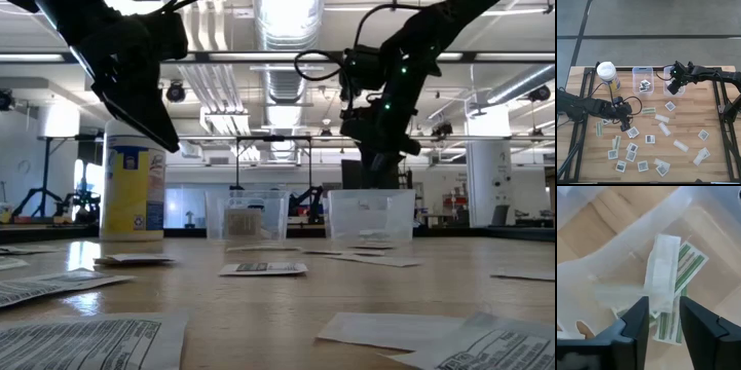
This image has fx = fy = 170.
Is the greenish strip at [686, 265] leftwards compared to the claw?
no
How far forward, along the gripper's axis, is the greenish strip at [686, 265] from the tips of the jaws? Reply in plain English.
The fingertips would draw even with the greenish strip at [686, 265] after a forward move of 3.3 inches.
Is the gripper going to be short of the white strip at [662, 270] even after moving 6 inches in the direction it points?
no
